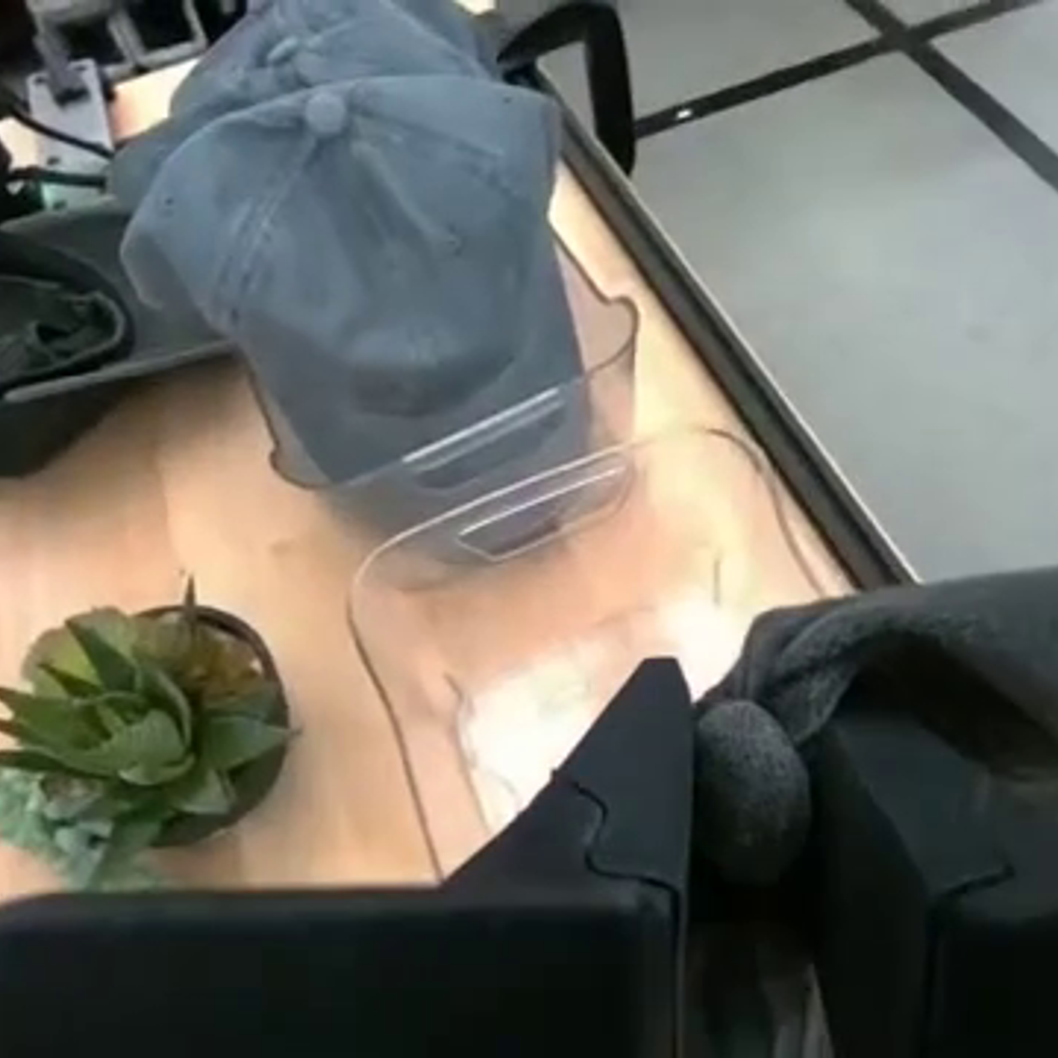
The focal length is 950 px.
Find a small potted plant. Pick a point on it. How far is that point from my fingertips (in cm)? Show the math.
Where the fingertips would meet: pixel (733, 695), depth ≈ 10.9 cm
Small potted plant: pixel (145, 724), depth ≈ 33.1 cm
Ahead = object depth - fingertip depth = 33.1 - 10.9 = 22.2 cm
Right of the fingertips ≈ -18.5 cm
Down from the fingertips ≈ 4.8 cm
Distance = √(ahead² + right² + down²) = √(22.2² + (-18.5)² + 4.8²) = 29.3 cm
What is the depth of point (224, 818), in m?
0.381
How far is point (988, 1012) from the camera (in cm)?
5.4
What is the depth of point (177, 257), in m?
0.373
